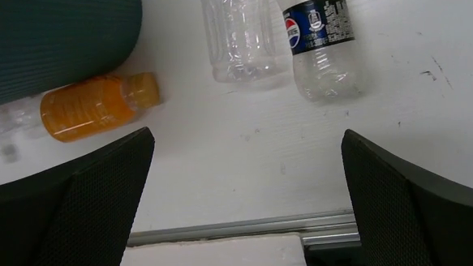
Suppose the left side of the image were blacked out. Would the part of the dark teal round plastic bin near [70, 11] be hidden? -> yes
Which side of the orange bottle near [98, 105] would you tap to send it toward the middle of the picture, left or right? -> left
